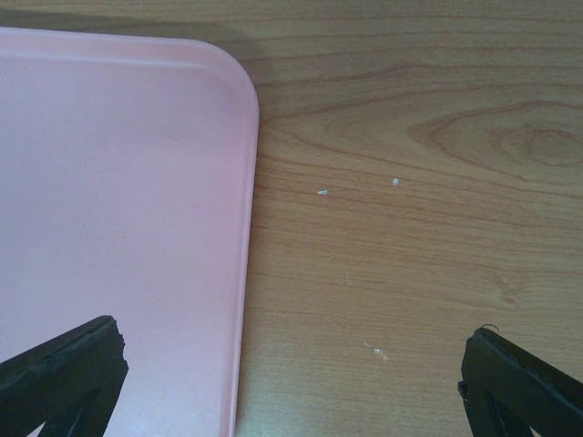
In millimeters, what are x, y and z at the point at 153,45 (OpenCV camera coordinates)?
(-65, -81, 166)

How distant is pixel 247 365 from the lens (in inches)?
7.05

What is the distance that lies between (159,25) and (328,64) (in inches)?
3.38

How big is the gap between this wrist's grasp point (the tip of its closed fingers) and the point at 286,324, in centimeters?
8.5

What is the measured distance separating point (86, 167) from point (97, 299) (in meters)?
0.067

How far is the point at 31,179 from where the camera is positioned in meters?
0.179

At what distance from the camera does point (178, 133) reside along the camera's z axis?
0.575 feet

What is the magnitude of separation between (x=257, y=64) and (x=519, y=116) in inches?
5.10

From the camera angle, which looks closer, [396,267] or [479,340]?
[479,340]

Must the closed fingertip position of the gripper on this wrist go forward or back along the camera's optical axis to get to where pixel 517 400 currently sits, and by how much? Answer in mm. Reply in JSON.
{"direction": "back", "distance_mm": 25}

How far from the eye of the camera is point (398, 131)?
173mm

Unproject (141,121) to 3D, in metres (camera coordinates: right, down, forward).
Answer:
(-0.074, -0.048, 0.176)

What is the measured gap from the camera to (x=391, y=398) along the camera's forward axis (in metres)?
0.177

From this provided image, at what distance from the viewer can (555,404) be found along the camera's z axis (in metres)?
0.061

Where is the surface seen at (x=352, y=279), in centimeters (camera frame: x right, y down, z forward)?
(3.0, 3.1, 17.6)

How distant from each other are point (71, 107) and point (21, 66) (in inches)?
1.27

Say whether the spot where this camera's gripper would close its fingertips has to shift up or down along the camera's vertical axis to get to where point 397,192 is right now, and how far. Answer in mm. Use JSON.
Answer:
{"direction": "up", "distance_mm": 46}

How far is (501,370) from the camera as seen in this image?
0.248ft

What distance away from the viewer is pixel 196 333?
17.8 centimetres

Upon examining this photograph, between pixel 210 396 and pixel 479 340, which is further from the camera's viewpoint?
pixel 210 396

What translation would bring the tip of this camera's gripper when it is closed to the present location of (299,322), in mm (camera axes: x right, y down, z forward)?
(3, 18, 82)

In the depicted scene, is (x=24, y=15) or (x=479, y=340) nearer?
(x=479, y=340)

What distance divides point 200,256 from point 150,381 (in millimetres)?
69

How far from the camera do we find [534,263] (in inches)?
6.78

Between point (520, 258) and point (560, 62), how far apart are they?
0.314 feet
